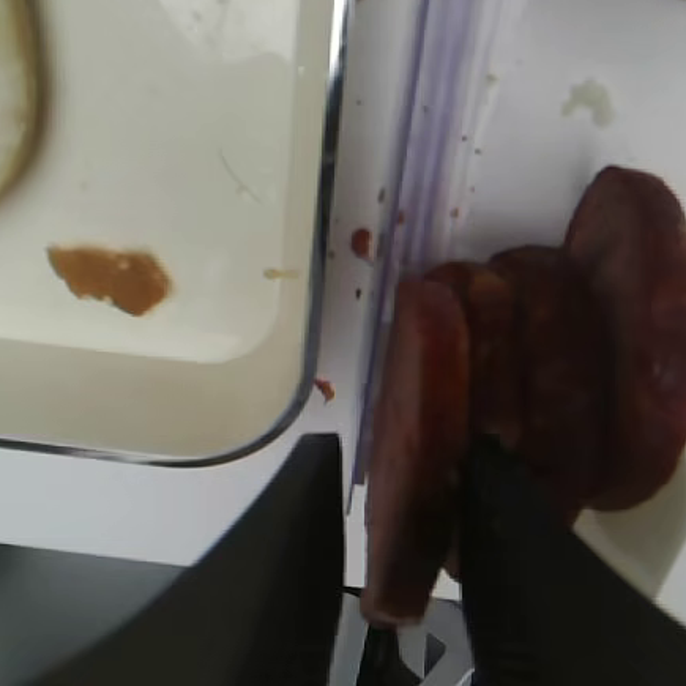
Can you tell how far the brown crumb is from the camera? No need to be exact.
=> 170 mm.
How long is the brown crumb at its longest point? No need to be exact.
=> 24 mm.
